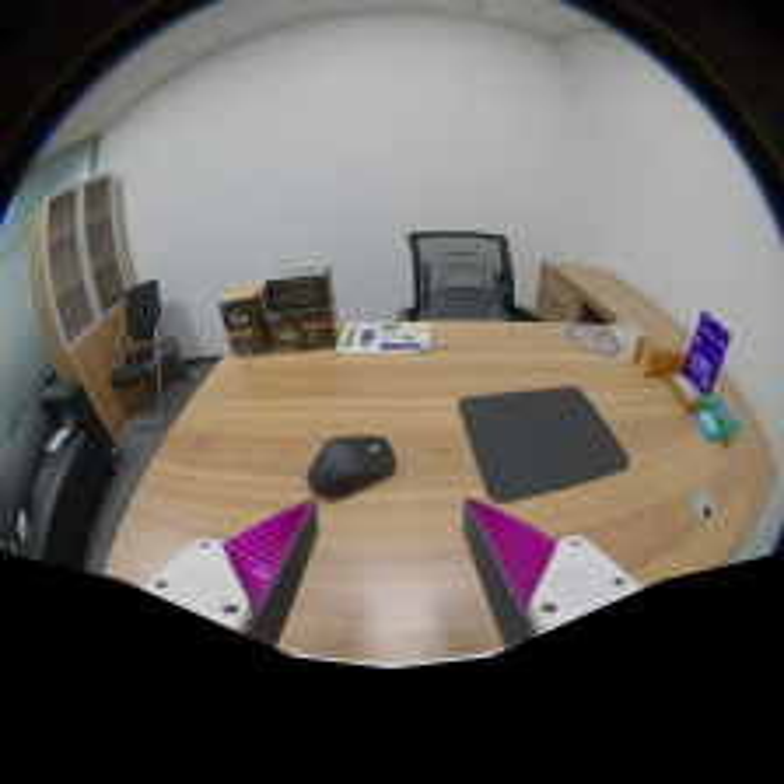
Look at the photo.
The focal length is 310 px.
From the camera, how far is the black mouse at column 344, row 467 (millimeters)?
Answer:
357 millimeters
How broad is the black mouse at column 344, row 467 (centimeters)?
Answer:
7.0 centimeters
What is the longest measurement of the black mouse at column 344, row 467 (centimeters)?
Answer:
11.3 centimeters
